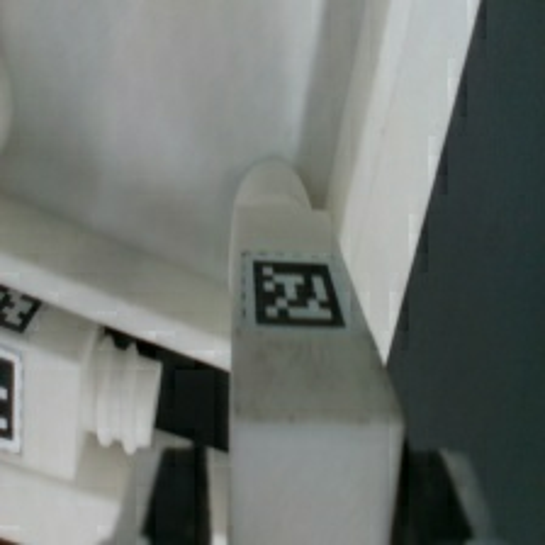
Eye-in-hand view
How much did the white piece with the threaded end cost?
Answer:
Can't tell from the photo
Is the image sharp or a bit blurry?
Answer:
A bit blurry
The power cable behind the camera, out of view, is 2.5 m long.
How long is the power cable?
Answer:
2.5 m
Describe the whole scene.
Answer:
A long white piece with a rounded tip and a black-and-white square marker points into the corner of a white, walled surface. At the left is another white piece with a threaded end and similar markers. A plain dark surface fills the right side, and dark gripper parts show along the bottom edge.
Guess how far point (268, 222) is from the lens.
Answer:
Around 11.5 centimetres
